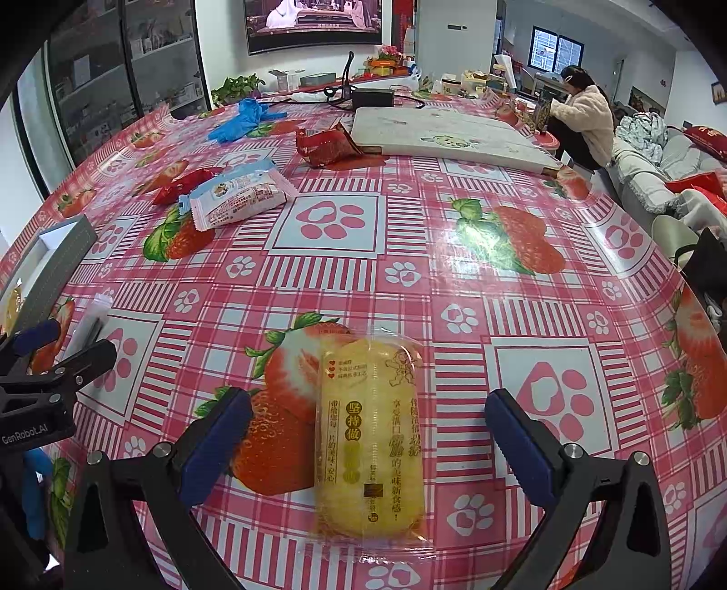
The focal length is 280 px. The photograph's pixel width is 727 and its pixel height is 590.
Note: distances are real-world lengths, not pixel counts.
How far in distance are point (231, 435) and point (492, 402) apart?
9.9 cm

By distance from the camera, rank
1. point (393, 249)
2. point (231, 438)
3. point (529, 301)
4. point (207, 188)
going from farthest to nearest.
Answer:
point (207, 188)
point (393, 249)
point (529, 301)
point (231, 438)

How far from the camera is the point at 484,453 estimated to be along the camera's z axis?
0.10 metres

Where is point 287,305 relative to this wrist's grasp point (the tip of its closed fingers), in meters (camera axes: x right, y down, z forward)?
(-0.042, -0.039, 0.012)

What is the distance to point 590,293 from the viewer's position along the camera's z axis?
5.65 inches

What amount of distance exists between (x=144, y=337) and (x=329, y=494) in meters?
0.14

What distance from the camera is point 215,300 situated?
0.470 feet

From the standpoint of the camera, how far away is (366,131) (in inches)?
10.53

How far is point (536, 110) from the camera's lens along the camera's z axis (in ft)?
2.99

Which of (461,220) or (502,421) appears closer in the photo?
(502,421)

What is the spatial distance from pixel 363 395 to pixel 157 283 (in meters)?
0.16

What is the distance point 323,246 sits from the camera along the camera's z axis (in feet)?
0.55

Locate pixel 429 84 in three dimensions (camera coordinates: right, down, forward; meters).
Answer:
(0.804, -2.889, 2.645)

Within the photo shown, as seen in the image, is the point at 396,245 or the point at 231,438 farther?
the point at 396,245

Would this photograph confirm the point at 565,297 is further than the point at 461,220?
No

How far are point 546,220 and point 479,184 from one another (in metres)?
0.07

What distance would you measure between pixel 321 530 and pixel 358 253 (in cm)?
14.3

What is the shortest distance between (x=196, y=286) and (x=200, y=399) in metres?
0.07

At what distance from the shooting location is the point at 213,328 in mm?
132

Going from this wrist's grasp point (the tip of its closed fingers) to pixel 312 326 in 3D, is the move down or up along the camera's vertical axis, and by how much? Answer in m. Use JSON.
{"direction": "up", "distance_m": 0.029}

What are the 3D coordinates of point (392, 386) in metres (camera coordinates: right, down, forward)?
(0.010, 0.028, 0.101)

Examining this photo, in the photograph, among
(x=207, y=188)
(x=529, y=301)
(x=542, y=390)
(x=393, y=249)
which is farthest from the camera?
(x=207, y=188)

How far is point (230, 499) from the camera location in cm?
8.5

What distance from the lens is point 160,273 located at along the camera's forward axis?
0.16 metres

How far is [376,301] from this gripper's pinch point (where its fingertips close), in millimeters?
44

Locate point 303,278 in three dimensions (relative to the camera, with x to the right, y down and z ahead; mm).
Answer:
(-35, -18, 152)

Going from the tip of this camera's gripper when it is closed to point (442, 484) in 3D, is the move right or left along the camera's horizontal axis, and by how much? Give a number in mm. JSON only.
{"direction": "right", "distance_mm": 28}
